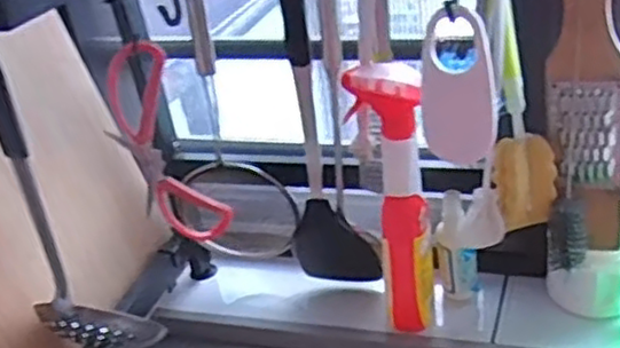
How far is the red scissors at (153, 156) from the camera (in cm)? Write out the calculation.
Opposite edges: (120, 48), (203, 242)
Real size across the line of sight ≈ 15.1 cm
Size in pixels = √((203 − 120)² + (242 − 48)²) = 211 px
Focal length ≈ 770 px
Depth = focal length × real size ÷ size in pixels = 770 × 15.1 ÷ 211 = 55.1 cm
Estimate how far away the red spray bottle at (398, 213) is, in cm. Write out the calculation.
Opposite edges: (378, 62), (397, 331)
Real size across the line of sight ≈ 25.8 cm
Size in pixels = √((397 − 378)² + (331 − 62)²) = 270 px
Depth = focal length × real size ÷ size in pixels = 770 × 25.8 ÷ 270 = 73.6 cm
